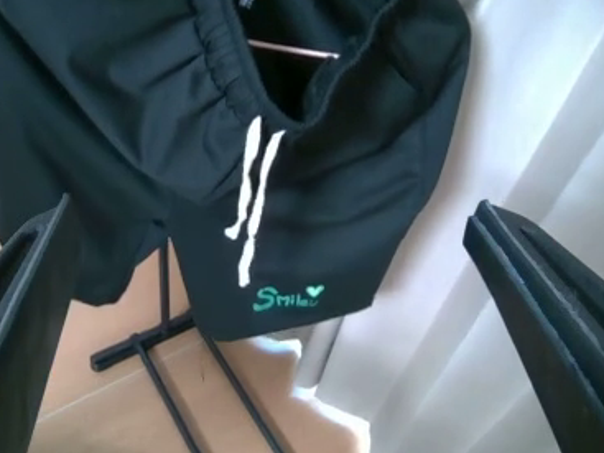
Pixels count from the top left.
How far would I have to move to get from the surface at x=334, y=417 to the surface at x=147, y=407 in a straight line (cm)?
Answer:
approximately 44.7 centimeters
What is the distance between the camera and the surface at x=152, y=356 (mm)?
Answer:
approximately 1286 millimeters
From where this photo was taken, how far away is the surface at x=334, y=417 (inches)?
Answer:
approximately 50.0 inches
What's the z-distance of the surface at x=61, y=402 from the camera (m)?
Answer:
approximately 1.177 meters
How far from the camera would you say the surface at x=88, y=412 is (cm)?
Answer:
approximately 117.4 centimeters
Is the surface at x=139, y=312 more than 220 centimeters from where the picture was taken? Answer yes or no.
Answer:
no
